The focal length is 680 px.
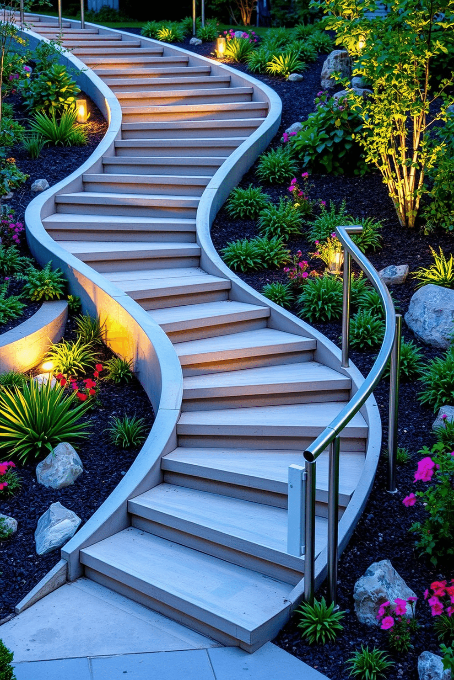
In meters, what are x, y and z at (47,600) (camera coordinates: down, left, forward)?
(1.56, 1.08, 4.08)

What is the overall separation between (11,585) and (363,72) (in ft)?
19.2

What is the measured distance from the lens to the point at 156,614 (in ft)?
13.1

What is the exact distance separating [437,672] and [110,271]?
16.6 feet

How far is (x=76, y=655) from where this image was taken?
3600 millimetres

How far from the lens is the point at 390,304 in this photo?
4.41 m

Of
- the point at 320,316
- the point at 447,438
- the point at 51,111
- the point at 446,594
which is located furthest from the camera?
the point at 51,111

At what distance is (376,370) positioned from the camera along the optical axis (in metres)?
3.78

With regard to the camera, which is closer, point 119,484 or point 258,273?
point 119,484

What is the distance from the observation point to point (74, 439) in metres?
5.20

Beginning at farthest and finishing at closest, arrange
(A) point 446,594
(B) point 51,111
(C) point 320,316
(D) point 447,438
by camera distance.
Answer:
(B) point 51,111, (C) point 320,316, (D) point 447,438, (A) point 446,594

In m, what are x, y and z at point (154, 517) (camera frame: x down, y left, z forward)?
(1.18, 0.48, 4.52)

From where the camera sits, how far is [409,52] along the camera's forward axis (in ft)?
21.4

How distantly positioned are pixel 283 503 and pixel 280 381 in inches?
51.1

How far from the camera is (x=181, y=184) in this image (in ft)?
27.9

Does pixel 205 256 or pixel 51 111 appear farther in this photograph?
pixel 51 111

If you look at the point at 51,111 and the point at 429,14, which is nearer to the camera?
the point at 429,14

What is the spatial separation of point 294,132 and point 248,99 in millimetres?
1539

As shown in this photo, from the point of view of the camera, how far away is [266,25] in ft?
58.1

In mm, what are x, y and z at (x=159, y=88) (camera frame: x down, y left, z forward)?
(-3953, 1052, 10695)

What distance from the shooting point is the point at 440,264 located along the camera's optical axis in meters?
6.38

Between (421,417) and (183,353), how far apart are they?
6.64 feet

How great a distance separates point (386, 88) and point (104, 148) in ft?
12.5
